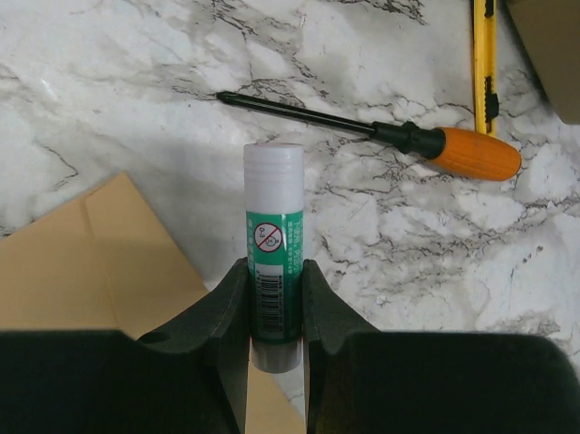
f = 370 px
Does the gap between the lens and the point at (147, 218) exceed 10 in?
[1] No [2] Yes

1

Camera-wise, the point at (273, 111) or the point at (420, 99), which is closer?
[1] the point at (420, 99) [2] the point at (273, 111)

2

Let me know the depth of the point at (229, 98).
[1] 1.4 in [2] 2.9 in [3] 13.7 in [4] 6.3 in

4

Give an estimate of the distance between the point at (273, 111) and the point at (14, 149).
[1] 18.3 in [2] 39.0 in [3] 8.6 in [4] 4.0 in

4

